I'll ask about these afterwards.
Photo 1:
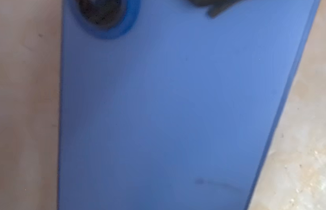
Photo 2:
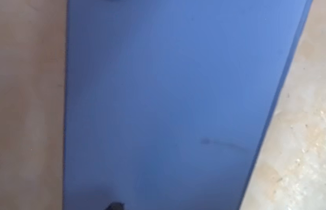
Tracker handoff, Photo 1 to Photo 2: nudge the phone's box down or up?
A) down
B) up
B
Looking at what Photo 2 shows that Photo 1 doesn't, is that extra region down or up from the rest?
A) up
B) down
B
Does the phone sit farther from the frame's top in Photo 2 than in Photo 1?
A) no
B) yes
A
